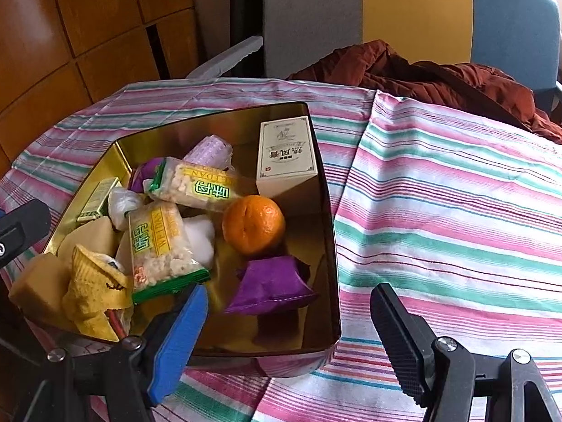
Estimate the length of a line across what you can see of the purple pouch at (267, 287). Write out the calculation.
Actual size ≈ 3.7 cm
Endpoints: (264, 258), (271, 312)
Size in pixels = √((271 - 264)² + (312 - 258)²) = 54 px
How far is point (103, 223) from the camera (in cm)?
24.1
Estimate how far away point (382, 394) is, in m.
0.150
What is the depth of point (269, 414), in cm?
14.9
